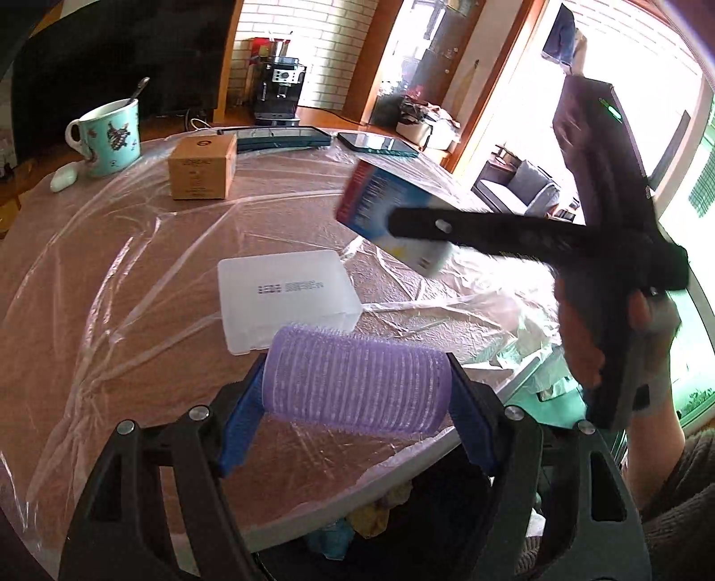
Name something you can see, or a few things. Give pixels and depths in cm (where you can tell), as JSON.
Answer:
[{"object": "small white case", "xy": [65, 177]}, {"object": "purple hair roller", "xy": [358, 385], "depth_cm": 9.1}, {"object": "round table", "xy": [112, 277]}, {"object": "flat white plastic case", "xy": [286, 300], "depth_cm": 14.8}]

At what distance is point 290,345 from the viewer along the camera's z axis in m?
0.096

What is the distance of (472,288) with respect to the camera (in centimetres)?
24.3

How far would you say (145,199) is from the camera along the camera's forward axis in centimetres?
19.7

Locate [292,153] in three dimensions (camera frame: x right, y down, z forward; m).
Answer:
(-0.081, -0.180, 0.320)

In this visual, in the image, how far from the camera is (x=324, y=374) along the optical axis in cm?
9.1

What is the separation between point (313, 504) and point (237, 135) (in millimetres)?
383

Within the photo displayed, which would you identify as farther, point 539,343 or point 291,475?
point 539,343

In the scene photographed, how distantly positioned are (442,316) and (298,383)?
0.150m

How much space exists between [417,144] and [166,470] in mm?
1732

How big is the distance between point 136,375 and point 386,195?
7.16 inches

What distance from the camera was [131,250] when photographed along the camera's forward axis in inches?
6.28

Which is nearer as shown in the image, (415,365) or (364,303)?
(415,365)

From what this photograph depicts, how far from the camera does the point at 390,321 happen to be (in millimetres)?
192

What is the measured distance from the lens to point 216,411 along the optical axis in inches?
2.83

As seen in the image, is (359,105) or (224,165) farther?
(359,105)

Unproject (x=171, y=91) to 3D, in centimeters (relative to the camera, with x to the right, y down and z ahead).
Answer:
(-83.2, -91.2, 78.0)

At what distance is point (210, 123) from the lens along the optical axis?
97.9 cm
